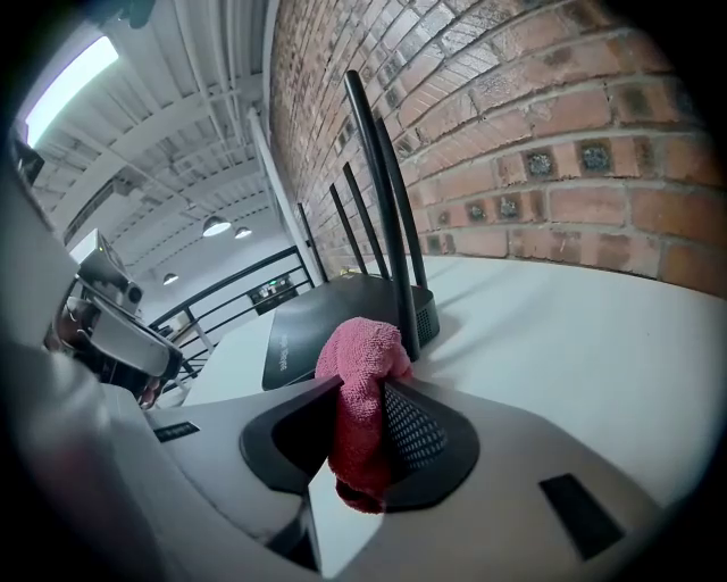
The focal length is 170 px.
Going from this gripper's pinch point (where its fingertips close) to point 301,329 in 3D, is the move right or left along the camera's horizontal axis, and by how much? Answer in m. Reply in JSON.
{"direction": "left", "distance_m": 0.065}

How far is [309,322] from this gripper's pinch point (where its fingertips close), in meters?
0.111

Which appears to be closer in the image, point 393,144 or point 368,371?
point 368,371

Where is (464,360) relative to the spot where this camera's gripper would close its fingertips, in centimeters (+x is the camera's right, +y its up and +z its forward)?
(9.3, -0.9, 2.1)

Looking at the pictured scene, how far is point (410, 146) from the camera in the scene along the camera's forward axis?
0.314 meters

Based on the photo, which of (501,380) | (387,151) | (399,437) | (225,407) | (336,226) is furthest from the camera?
(336,226)

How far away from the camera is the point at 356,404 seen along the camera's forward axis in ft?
0.268

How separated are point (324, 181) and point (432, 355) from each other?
96.6 cm

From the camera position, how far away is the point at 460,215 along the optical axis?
30.5 cm

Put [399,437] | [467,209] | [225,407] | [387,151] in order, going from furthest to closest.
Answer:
[467,209] → [387,151] → [399,437] → [225,407]

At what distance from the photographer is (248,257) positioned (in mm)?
4096

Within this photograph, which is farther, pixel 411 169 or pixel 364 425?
pixel 411 169

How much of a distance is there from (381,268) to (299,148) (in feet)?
3.907

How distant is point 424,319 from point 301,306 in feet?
0.645

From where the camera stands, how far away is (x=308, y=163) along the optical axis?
2.937ft

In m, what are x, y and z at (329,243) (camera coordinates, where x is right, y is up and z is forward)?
(-0.250, 0.337, 1.260)

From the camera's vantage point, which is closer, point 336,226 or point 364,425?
point 364,425

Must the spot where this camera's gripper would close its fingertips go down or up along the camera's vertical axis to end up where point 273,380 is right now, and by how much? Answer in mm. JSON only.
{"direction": "down", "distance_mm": 21}

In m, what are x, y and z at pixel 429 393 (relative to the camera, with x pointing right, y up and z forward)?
(0.034, -0.054, 0.076)

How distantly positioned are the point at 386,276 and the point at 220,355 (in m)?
0.402

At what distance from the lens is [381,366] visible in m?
0.096

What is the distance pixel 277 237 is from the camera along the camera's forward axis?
4478 mm

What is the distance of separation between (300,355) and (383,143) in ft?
0.718

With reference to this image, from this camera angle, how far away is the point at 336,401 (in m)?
0.087

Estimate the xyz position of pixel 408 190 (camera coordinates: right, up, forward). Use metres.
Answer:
(0.115, 0.249, 0.394)

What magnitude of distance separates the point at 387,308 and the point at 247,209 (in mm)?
5283

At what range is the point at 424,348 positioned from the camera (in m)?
0.160
